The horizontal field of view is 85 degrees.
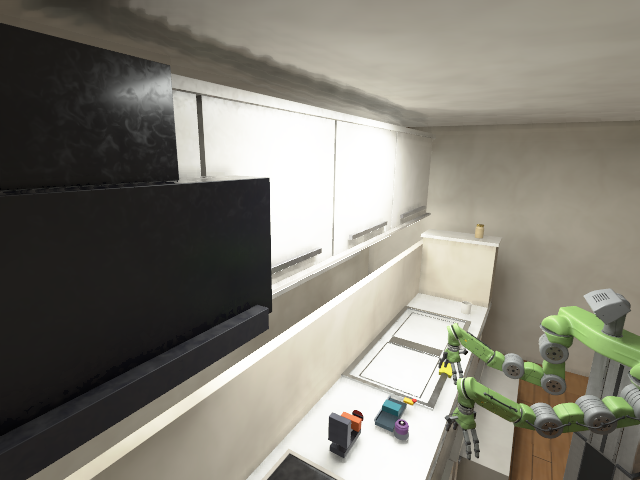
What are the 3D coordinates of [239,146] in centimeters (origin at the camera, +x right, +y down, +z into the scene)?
(-30.0, -34.8, 129.9)

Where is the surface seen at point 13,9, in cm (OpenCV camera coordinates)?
(-79.2, -59.6, 90.2)

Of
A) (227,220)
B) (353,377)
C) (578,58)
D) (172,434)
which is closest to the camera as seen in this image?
(227,220)

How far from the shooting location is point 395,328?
287.5cm

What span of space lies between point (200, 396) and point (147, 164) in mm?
832

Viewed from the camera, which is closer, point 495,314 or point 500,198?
point 500,198

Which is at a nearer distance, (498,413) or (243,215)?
(243,215)

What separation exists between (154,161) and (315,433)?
152.6 cm

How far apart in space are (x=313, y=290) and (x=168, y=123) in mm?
2939

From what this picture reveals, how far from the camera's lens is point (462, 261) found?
10.950 ft

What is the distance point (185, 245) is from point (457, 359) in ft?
5.049

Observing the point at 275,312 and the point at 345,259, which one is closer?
the point at 275,312

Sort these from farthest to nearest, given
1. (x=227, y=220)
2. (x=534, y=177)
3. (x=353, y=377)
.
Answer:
(x=534, y=177) → (x=353, y=377) → (x=227, y=220)

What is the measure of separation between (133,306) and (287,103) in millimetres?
1019

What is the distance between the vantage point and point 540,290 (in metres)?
3.867

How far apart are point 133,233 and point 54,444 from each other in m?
0.443

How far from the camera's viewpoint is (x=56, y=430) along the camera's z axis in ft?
2.237

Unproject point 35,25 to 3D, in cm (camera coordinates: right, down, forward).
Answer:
(-82.7, -62.3, 101.4)

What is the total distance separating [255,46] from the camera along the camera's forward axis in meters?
1.180

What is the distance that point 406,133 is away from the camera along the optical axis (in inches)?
111.60

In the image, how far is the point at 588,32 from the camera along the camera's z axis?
1.003 metres

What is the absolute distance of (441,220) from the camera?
4287mm

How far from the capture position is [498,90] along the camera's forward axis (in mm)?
1882
